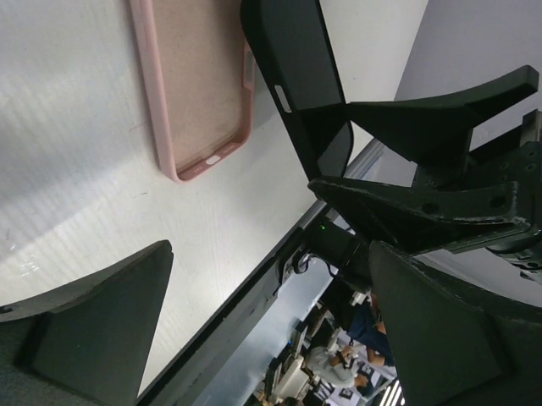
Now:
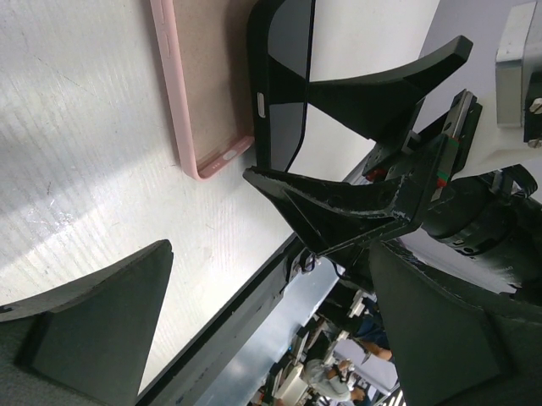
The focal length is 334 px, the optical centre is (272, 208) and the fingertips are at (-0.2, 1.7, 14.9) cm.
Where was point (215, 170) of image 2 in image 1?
[197, 173]
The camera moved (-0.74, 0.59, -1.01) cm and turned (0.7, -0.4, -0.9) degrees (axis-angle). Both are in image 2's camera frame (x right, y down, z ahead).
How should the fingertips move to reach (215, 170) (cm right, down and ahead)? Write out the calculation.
Match in image 1: (197, 173)
Lens distortion: small
Without the rotation = (197, 173) rotated by (-0.7, 0.4, 0.9) degrees = (200, 176)
Shift in x = 200 − 215 = -15 px
Pixels from centre = 200 − 272 = -72 px
Depth = (focal length × move right − pixels from centre × move ahead) ÷ shift = (334 × (-0.74) − (-72) × (-1.01)) ÷ (-15) = (-247.16 − 72.72) ÷ (-15) = -319.88 ÷ (-15) = 21.3 cm
Right of the camera = (x − centre x) × depth ÷ focal length = (215 − 272) × 21.3 ÷ 334 = -3.6 cm
Down from the camera = (y − centre y) × depth ÷ focal length = (170 − 208) × 21.3 ÷ 334 = -2.4 cm
From the fingertips = (right, down, depth) − fingertips = (-3.6, -2.4, 21.3) − (-0.2, 1.7, 14.9) = (-3.4, -4.1, 6.4) cm
Between the fingers? no
